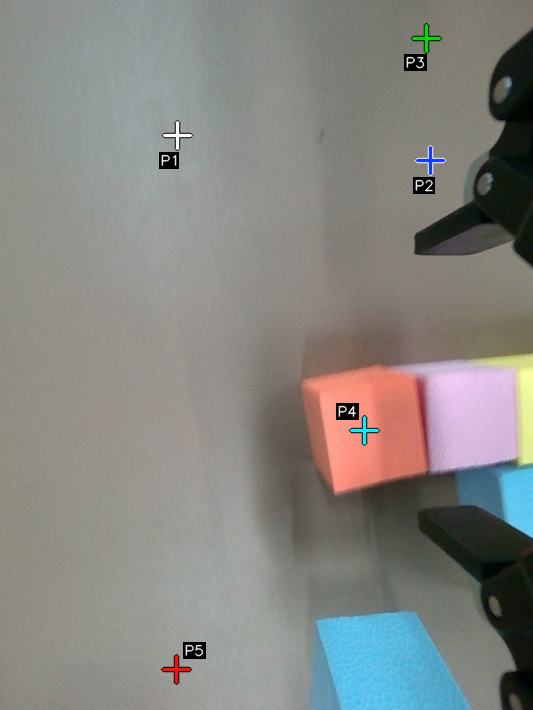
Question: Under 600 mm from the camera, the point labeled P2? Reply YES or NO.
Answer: YES

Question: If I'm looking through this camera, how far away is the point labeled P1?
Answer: around 293 mm

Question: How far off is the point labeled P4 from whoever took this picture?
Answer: around 255 mm

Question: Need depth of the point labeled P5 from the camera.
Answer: around 315 mm

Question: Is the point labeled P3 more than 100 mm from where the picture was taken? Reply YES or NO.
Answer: YES

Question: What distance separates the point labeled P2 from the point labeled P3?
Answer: around 87 mm

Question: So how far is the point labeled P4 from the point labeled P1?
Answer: around 232 mm

